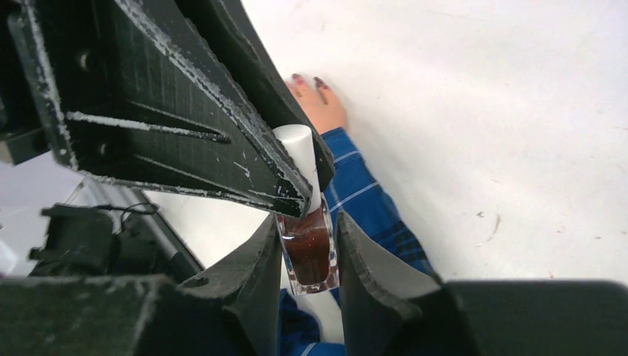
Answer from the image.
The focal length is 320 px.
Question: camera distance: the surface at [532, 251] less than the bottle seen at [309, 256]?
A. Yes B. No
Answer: B

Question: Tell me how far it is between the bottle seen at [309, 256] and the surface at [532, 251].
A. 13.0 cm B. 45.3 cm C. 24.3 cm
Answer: C

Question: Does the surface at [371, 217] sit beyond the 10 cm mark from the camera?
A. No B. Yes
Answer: B

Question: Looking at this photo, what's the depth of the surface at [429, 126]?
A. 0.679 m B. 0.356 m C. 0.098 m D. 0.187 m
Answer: B

